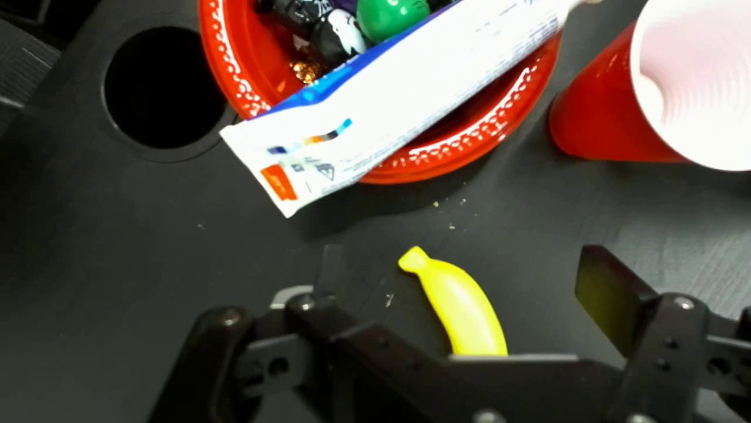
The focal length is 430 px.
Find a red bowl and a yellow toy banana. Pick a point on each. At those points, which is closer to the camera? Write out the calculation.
Red bowl: at (405, 168), depth ≈ 20.7 cm
Yellow toy banana: at (463, 306), depth ≈ 22.9 cm
Compare the depths: 20.7 < 22.9
Closer to the camera: red bowl
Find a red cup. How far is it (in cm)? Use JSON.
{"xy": [604, 118], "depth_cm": 19.2}
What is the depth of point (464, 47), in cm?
17.6
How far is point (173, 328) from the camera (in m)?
0.251
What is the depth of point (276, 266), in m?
0.253
